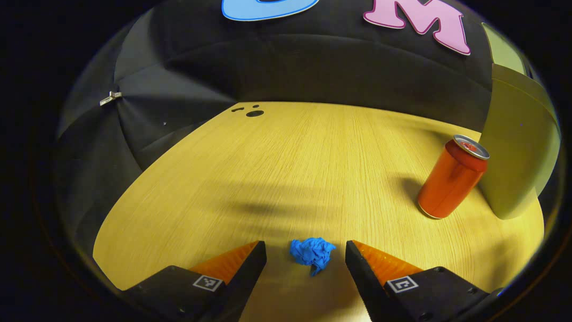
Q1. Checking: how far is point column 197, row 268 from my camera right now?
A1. ~0.085 m

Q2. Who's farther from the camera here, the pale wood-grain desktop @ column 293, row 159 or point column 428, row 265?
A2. The pale wood-grain desktop @ column 293, row 159

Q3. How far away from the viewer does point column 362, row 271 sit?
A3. ~0.086 m

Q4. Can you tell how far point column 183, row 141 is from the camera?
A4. ~0.383 m

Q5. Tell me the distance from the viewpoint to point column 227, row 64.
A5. ~0.447 m

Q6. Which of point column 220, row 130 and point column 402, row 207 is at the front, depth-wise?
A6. Point column 402, row 207

